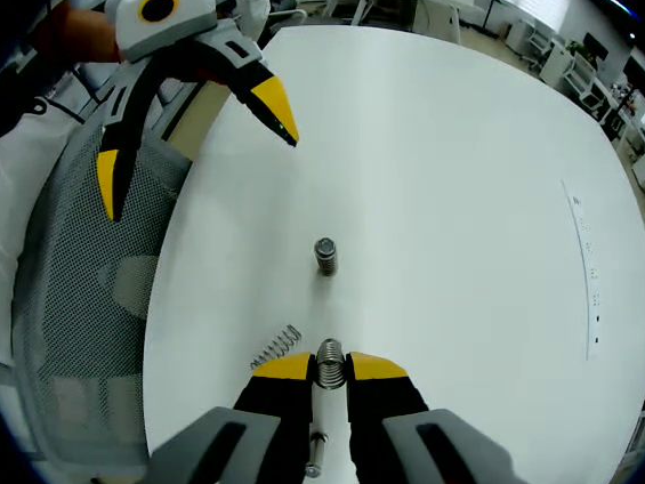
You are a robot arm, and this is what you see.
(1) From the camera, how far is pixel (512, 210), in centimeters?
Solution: 22.7
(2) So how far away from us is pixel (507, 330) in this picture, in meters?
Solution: 0.181
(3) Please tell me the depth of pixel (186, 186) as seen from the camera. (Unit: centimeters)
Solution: 26.2
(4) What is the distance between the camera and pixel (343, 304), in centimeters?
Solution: 20.5
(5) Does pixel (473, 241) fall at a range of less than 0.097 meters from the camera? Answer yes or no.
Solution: no
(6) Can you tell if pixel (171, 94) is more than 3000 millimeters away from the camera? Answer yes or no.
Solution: no
